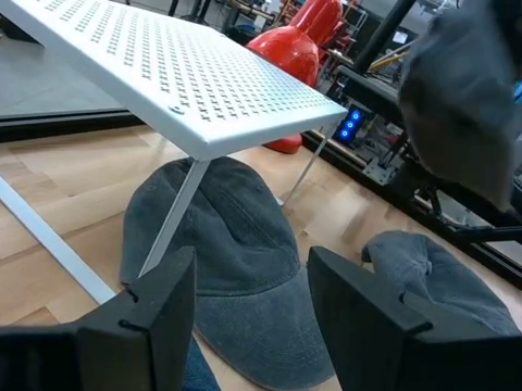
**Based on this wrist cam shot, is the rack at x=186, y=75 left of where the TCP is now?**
Yes.

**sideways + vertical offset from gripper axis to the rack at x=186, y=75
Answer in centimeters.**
3.4 centimeters to the left / 5.2 centimeters up.

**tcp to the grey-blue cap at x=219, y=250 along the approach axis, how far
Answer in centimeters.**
14.1 centimeters.

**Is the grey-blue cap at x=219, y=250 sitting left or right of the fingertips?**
Left.

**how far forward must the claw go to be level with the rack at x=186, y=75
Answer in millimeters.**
146 millimeters.

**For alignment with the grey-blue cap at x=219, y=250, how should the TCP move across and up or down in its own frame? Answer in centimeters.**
1.3 centimeters to the left / 7.3 centimeters down.

